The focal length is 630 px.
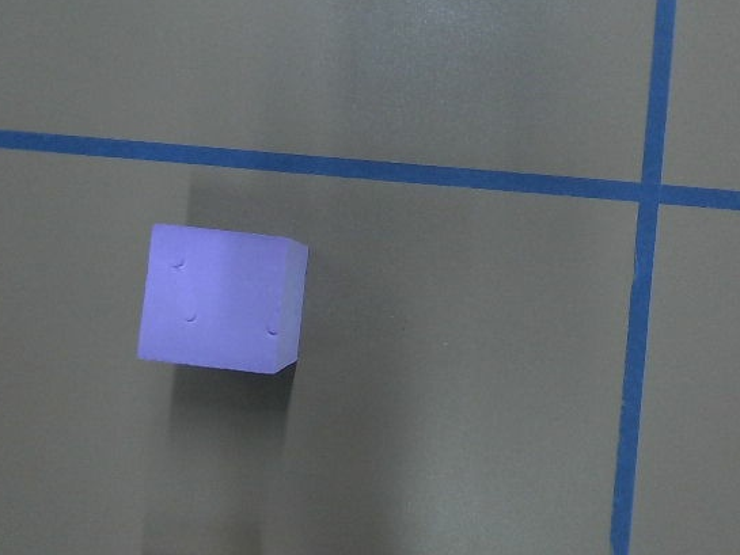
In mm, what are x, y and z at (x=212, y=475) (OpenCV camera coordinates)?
(-83, 105, 332)

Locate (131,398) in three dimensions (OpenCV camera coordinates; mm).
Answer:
(-127, 64, 335)

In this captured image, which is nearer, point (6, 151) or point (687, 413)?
point (687, 413)

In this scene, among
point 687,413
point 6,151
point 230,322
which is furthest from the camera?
point 6,151

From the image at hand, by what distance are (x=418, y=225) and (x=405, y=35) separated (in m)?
0.101

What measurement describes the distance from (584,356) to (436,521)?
11.5 cm

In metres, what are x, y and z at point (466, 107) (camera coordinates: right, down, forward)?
(0.051, -0.089, 0.329)

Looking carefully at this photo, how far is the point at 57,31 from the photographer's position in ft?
1.120

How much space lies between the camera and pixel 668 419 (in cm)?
32.0

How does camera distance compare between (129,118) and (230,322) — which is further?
(129,118)

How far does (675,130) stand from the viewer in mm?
323

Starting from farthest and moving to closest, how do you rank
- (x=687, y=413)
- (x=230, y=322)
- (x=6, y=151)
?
(x=6, y=151) → (x=687, y=413) → (x=230, y=322)

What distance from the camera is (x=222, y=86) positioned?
336 millimetres

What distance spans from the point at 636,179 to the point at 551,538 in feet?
0.623

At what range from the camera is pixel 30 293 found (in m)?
0.339

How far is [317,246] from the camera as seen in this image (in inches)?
13.07

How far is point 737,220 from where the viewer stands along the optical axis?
0.320 meters

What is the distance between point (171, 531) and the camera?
0.332m

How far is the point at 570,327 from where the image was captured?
0.324m

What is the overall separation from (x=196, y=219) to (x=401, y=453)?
165mm

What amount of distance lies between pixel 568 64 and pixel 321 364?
0.204 m

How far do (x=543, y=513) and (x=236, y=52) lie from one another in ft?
0.956

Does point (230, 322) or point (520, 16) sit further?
point (520, 16)
